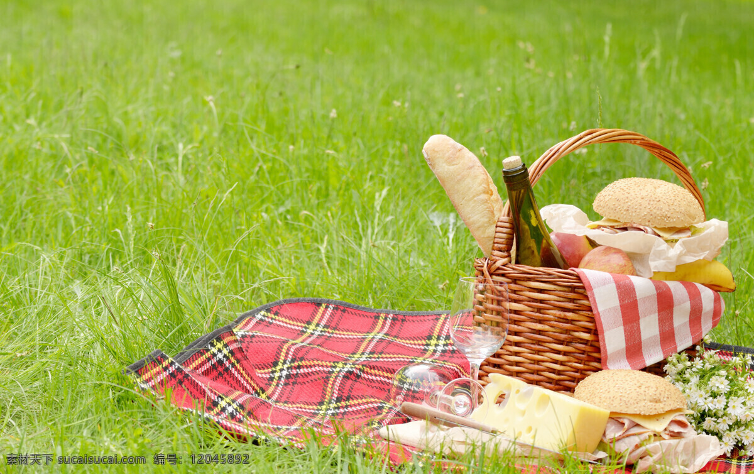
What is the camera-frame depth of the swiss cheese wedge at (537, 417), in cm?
282.5
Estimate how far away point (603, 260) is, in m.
2.952
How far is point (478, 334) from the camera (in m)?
2.928
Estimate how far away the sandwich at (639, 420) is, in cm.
282.4
